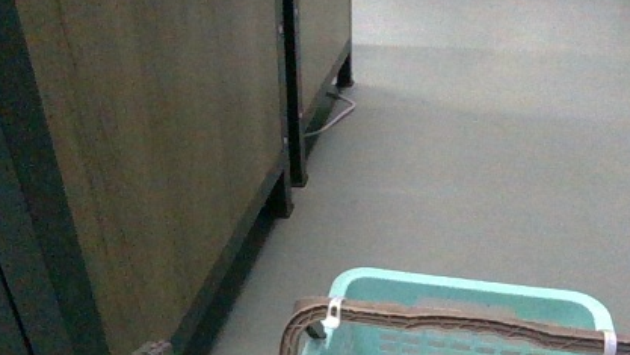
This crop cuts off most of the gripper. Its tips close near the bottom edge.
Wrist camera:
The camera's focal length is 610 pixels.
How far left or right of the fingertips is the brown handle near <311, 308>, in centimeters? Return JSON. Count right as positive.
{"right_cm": -4.2}
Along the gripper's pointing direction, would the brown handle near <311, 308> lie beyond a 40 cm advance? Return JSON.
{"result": false}
